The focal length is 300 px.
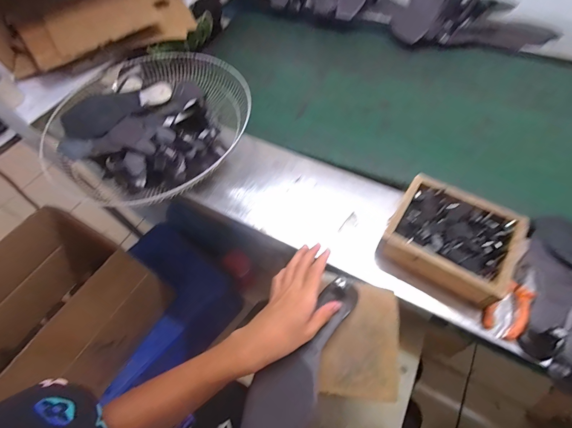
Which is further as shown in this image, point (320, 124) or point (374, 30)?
point (374, 30)

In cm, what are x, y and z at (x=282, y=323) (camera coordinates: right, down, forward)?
(-0.4, 13.4, 35.9)

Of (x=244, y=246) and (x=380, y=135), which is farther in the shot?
(x=244, y=246)

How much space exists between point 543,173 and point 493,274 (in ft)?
1.09

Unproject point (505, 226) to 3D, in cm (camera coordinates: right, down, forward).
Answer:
(33.9, 2.0, 45.6)

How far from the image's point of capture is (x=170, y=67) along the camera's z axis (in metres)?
0.74

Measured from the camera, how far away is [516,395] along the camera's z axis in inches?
41.07

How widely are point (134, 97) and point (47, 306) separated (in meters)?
0.65

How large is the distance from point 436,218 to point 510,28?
673mm

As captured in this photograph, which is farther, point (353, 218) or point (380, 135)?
point (380, 135)

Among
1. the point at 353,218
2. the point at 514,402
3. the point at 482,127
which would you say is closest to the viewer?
the point at 353,218

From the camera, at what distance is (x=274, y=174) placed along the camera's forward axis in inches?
24.14

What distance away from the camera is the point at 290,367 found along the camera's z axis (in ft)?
1.21

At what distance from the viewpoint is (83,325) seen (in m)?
0.70

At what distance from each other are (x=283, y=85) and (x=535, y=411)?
1352 mm

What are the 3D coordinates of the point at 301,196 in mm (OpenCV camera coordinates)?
(32, -34, 587)

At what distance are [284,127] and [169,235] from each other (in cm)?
68.8

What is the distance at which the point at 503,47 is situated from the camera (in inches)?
31.17

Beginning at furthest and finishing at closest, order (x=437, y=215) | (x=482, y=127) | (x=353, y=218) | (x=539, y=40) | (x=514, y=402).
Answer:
1. (x=514, y=402)
2. (x=539, y=40)
3. (x=482, y=127)
4. (x=353, y=218)
5. (x=437, y=215)

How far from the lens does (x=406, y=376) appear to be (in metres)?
0.52

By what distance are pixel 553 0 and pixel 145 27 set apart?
1711 millimetres

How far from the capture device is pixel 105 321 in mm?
741

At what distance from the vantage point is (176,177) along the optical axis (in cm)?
58.3
